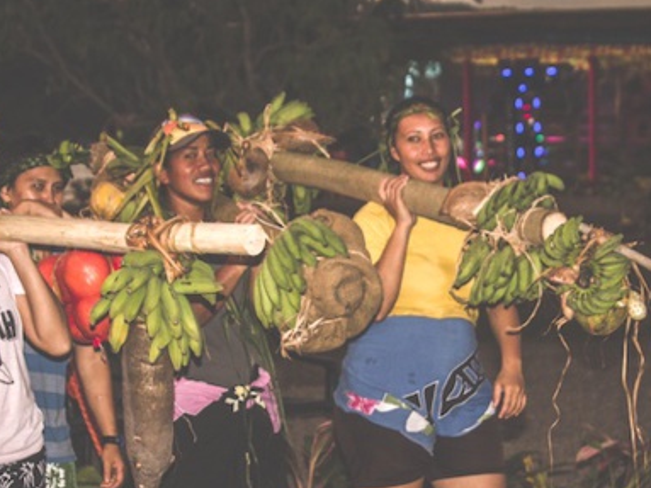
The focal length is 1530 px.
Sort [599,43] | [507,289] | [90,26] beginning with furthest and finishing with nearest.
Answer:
[599,43] → [90,26] → [507,289]

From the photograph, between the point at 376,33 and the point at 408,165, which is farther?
the point at 376,33

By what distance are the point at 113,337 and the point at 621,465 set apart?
422cm

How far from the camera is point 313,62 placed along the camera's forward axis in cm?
1555

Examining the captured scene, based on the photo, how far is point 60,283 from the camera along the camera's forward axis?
5283 millimetres

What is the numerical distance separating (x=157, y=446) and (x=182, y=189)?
89 cm

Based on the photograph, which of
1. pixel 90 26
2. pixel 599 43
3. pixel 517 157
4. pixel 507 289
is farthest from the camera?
pixel 599 43

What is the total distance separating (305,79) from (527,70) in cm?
724

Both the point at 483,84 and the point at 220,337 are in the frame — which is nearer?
the point at 220,337

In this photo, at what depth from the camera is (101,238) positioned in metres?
4.48

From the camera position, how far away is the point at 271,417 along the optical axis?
5527 mm

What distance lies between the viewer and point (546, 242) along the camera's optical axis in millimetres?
4765

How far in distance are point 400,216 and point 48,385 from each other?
1349 millimetres

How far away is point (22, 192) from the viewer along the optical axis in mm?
5396

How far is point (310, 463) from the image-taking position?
25.3 feet

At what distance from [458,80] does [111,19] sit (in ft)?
62.6

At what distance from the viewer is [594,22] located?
27.9 metres

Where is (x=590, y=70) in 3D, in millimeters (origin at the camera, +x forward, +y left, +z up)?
(32731, -5667, 3704)

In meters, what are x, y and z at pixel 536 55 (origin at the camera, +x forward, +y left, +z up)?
(30.30, -4.16, 3.72)

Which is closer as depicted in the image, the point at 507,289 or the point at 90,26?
the point at 507,289

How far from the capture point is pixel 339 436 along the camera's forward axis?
5.59 metres

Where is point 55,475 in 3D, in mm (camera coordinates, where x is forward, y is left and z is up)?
(5189, 915, -783)

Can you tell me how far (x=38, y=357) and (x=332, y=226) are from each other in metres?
1.10
